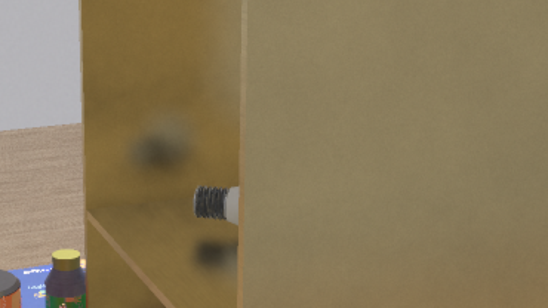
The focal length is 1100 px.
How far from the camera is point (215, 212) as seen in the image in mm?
837

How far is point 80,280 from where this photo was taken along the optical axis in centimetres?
114.7

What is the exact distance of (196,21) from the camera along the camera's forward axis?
0.88 meters

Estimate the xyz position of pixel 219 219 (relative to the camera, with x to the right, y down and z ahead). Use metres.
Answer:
(-0.041, 0.050, 0.840)

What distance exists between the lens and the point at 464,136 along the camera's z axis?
2.086 feet

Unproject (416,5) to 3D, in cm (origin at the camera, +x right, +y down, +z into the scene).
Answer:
(7.6, -8.0, 60.0)

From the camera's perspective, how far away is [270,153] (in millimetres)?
585

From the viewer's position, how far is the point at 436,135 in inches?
24.70

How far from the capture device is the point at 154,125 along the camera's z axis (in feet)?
2.93

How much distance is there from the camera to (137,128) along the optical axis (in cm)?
88.6

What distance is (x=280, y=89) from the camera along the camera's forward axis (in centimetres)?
57.8
